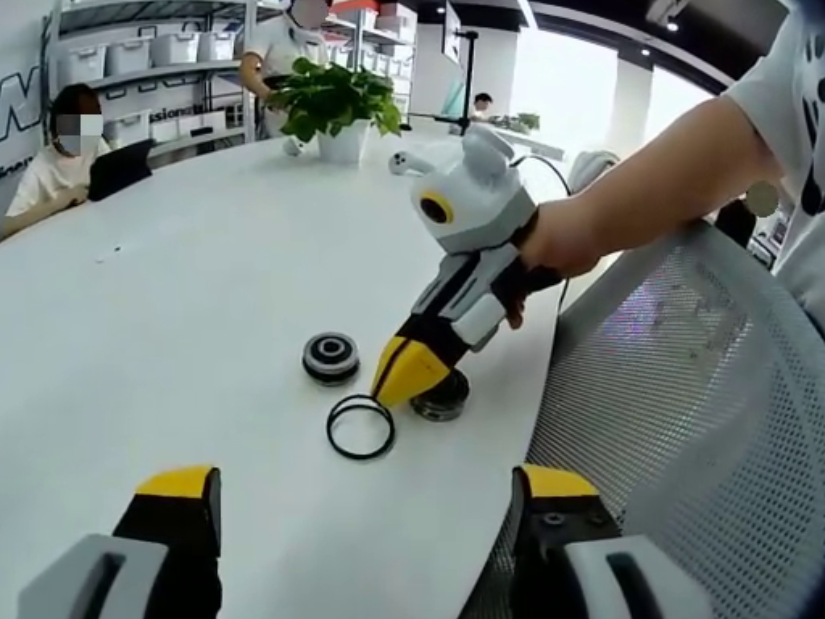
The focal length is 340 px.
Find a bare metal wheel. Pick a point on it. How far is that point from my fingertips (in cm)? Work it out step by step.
Where the fingertips would meet: pixel (391, 476), depth: about 11.6 cm
Bare metal wheel: pixel (437, 398), depth: about 23.0 cm
Ahead = object depth - fingertip depth = 23.0 - 11.6 = 11.4 cm
Right of the fingertips: about 3.5 cm
Down from the fingertips: about -0.2 cm
Distance = sqrt(ahead^2 + right^2 + down^2) = sqrt(11.4^2 + 3.5^2 + (-0.2)^2) = 11.9 cm
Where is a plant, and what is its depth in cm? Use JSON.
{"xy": [339, 94], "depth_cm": 70.8}
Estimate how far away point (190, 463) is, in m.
0.185
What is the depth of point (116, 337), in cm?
27.0
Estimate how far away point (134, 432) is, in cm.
19.3
